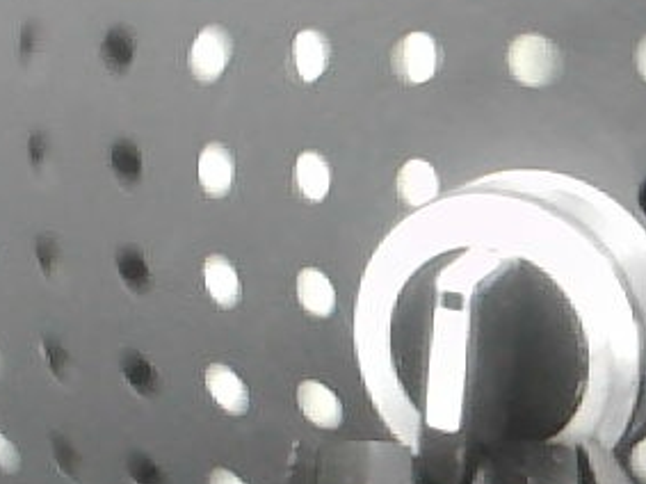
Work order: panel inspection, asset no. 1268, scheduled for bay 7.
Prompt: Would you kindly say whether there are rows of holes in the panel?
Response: Yes, there are.

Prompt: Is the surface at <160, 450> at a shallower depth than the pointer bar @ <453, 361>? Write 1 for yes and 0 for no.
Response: 0

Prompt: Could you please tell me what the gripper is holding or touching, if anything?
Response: It's unclear; possibly the round dial at lower right.

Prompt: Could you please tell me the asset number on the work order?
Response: 1268

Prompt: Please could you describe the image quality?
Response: Somewhat blurry, with overexposed highlights.

